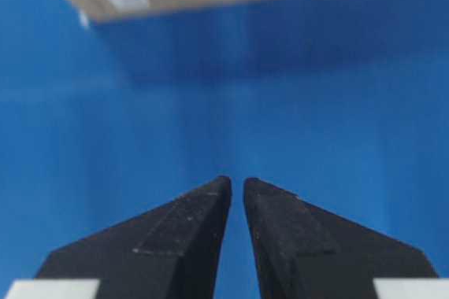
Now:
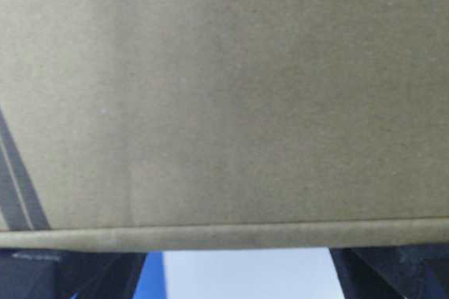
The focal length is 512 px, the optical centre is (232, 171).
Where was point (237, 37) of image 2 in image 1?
out of view
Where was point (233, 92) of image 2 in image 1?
out of view
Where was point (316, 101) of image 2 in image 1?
out of view
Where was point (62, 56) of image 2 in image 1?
out of view
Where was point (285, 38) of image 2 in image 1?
out of view
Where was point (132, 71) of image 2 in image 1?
out of view
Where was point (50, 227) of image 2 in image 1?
out of view
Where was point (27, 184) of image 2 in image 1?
out of view
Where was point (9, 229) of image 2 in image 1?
out of view
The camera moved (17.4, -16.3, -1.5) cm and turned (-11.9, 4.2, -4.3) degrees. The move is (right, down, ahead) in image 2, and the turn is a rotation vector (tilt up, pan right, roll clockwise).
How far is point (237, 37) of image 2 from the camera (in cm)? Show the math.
Match in image 1: out of view, so can't triangulate
Depth ≈ 8.0 cm
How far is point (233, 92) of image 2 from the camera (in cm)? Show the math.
Match in image 1: out of view, so can't triangulate
Depth ≈ 8.4 cm
